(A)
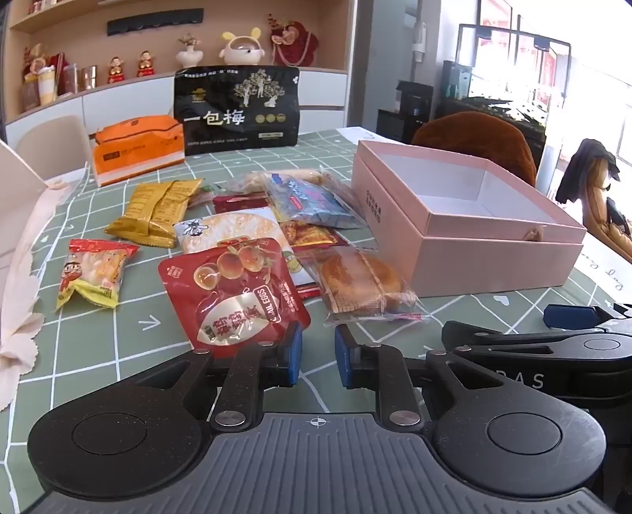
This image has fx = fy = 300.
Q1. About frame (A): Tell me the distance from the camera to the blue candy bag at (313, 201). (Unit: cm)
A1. About 26.6 cm.

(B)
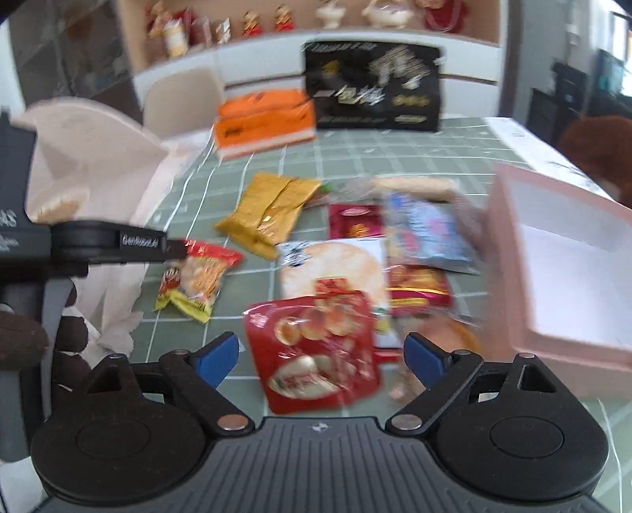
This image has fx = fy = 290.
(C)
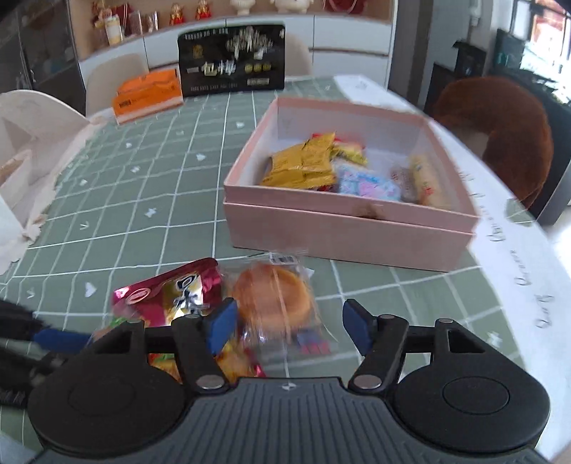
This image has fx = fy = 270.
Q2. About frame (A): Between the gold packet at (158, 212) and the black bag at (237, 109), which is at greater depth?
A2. Probably the black bag.

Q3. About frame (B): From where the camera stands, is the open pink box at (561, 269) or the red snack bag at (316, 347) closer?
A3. The closer one is the red snack bag.

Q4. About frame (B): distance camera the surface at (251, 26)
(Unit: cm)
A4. 100.0 cm from the camera.

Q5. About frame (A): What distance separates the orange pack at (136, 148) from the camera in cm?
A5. Roughly 36.8 cm from the viewpoint.

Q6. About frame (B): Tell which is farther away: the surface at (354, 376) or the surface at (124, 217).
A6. The surface at (124, 217) is more distant.

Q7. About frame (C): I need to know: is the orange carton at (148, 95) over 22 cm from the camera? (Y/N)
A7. Y

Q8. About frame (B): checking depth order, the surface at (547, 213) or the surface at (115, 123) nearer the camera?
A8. The nearer one is the surface at (547, 213).

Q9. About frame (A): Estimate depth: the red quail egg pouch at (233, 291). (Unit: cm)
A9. Approximately 16.5 cm.

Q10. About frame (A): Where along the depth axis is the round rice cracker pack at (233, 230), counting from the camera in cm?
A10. The camera is 22.1 cm from the round rice cracker pack at (233, 230).

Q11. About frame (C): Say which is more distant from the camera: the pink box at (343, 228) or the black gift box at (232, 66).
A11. The black gift box sits farther back.

